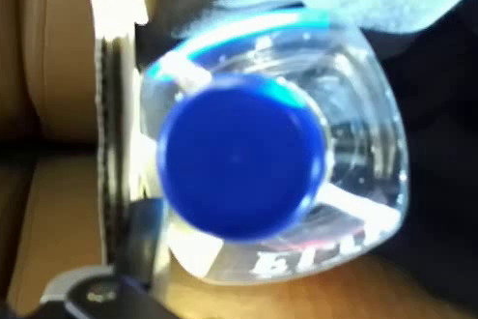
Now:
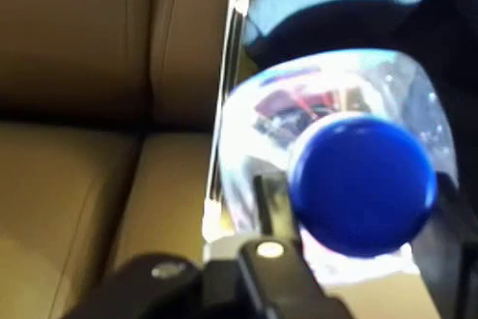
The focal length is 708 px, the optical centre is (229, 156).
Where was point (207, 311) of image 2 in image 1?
on the gripper
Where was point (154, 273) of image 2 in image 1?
on the gripper
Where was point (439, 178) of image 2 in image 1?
moved
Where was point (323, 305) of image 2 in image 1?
on the gripper
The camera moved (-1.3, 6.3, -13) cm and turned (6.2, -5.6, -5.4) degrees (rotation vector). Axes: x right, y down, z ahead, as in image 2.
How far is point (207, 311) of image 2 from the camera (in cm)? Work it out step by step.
Match in image 1: it moves with the camera, so can't triangulate
Estimated depth ≈ 11.8 cm
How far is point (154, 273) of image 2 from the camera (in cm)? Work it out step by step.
Match in image 1: it moves with the camera, so can't triangulate
Estimated depth ≈ 11.8 cm
